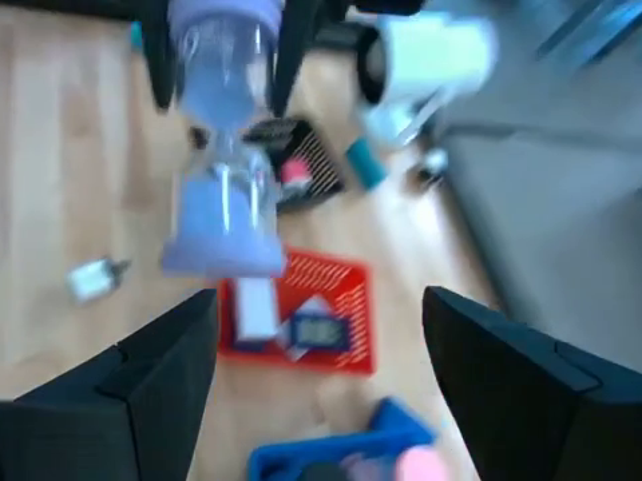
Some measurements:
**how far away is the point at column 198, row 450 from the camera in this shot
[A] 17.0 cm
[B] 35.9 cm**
B

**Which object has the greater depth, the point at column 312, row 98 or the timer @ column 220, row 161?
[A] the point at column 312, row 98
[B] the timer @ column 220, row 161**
A

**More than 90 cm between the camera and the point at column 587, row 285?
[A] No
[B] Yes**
B

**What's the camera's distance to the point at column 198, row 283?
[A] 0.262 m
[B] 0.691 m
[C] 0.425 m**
C

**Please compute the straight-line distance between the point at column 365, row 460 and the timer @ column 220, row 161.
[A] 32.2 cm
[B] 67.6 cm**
A

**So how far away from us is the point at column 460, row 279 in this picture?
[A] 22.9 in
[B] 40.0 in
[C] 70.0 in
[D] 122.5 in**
A

